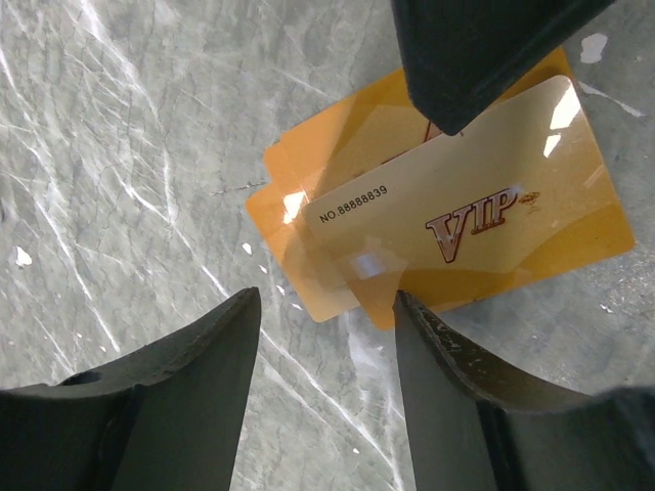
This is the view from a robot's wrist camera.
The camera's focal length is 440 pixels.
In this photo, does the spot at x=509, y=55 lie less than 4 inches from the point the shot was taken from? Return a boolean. true
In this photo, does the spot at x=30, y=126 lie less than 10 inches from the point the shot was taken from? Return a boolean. true
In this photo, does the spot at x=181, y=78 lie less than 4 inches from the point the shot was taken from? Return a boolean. false
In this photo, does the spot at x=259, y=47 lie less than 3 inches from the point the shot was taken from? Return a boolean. false
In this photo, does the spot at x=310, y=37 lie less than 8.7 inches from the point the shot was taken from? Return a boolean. true
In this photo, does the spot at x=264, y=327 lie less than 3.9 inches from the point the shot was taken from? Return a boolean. false
